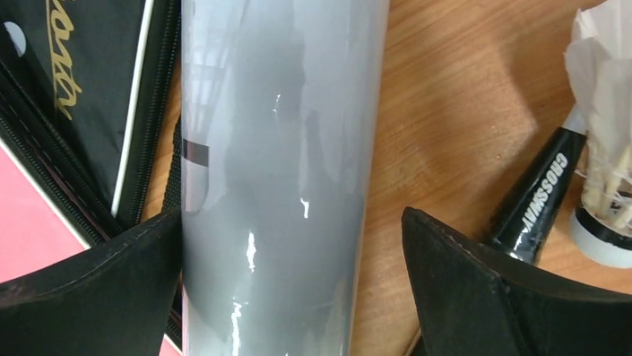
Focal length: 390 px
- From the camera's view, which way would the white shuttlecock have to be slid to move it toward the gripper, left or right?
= left
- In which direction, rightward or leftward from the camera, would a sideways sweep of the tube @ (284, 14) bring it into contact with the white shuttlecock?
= rightward
